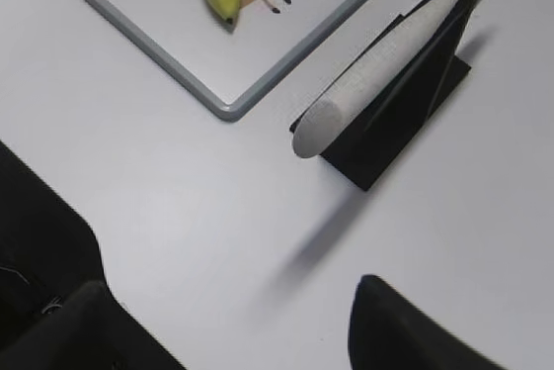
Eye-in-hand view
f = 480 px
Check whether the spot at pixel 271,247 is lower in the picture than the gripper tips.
no
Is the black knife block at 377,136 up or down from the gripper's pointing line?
down
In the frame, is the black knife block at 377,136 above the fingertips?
yes
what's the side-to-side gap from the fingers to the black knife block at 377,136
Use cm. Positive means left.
-12
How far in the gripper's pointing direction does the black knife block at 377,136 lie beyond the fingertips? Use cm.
27
